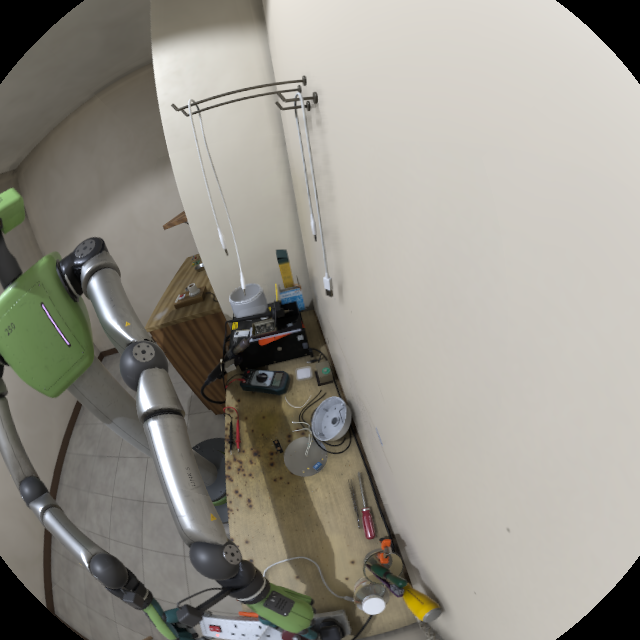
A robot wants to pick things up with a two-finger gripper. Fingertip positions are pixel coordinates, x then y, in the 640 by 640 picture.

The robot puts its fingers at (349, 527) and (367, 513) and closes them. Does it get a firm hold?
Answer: No

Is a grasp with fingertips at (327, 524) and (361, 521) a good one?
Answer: No

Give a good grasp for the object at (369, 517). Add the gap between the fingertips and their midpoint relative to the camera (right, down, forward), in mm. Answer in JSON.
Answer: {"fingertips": [[355, 514], [376, 510]], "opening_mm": 44, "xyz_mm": [93, 388, 366]}

